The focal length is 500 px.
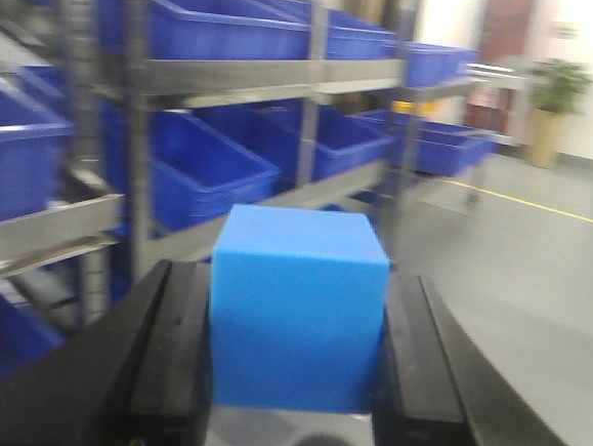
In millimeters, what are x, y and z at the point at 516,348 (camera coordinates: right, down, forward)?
(986, 558, 2347)

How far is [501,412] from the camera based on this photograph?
0.241ft

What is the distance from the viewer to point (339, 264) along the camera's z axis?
0.09 m

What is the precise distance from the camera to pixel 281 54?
1339 mm

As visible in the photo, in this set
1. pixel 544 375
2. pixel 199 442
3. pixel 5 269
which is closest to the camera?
pixel 199 442

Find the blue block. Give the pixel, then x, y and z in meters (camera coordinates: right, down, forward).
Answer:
(297, 322), at (0.000, 0.019, 0.096)

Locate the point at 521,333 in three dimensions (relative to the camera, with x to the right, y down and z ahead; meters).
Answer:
(1.058, 0.518, 2.457)

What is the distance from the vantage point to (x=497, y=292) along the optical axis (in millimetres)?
2801

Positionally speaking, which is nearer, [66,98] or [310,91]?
[66,98]

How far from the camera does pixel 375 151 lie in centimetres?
204.3

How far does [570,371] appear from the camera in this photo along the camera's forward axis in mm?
2223

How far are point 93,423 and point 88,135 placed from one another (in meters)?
0.99

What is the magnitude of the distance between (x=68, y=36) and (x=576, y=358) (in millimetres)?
2356

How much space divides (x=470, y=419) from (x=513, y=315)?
2775 mm

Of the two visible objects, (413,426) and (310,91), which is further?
(310,91)

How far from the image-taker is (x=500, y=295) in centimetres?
277.8

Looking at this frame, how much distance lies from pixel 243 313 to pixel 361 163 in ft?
6.28

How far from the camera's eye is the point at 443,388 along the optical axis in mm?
80
